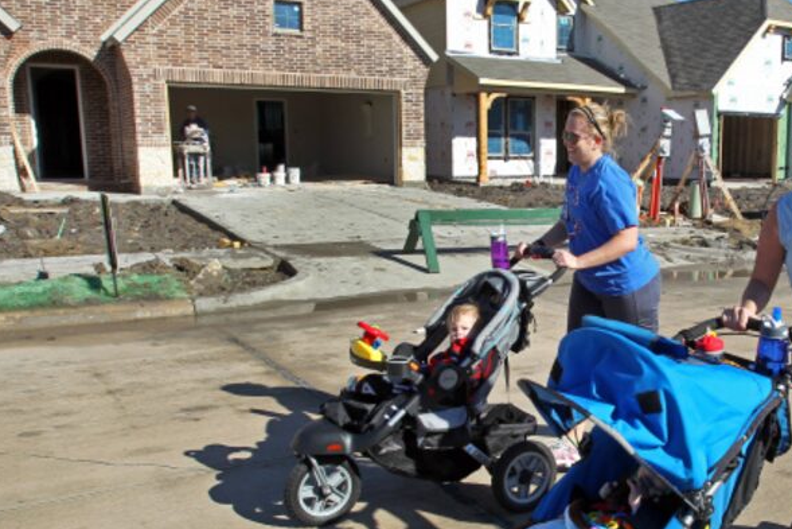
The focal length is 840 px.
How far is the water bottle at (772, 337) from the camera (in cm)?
267.8
